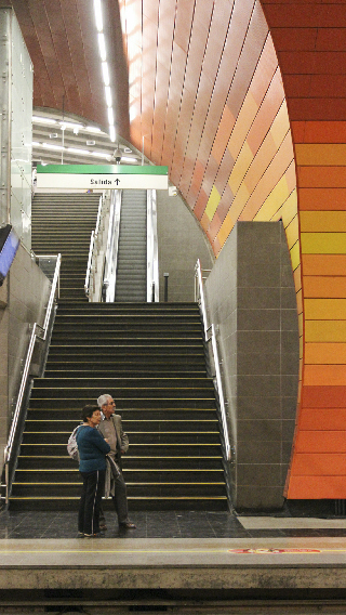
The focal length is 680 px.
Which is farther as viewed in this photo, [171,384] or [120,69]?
[120,69]

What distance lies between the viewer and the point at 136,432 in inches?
323

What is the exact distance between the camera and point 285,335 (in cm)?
722

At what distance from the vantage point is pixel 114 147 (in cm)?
2317

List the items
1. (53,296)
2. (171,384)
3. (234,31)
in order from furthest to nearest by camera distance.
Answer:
(53,296)
(171,384)
(234,31)

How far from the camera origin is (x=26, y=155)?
9700 mm

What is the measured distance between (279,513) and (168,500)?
3.87ft

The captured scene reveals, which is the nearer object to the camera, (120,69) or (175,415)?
(175,415)

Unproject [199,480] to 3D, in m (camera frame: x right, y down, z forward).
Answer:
(0.30, 1.93, 7.65)

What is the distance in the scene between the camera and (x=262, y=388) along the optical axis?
715 centimetres

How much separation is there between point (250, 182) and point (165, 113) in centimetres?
434

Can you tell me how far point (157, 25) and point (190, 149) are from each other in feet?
9.11

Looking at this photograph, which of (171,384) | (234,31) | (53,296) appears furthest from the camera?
(53,296)

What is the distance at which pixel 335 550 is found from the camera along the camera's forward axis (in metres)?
5.21

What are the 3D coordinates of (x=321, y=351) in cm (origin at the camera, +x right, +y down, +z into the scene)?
(155, 46, 713)

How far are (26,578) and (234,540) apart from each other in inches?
71.7

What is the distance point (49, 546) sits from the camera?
5397mm

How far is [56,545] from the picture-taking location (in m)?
5.47

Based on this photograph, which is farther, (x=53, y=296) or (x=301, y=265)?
(x=53, y=296)

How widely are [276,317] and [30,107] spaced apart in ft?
17.5

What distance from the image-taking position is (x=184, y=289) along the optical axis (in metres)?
18.0

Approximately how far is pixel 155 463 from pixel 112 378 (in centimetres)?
181

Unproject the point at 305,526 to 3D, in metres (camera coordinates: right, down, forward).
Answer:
(1.24, 2.05, 6.40)
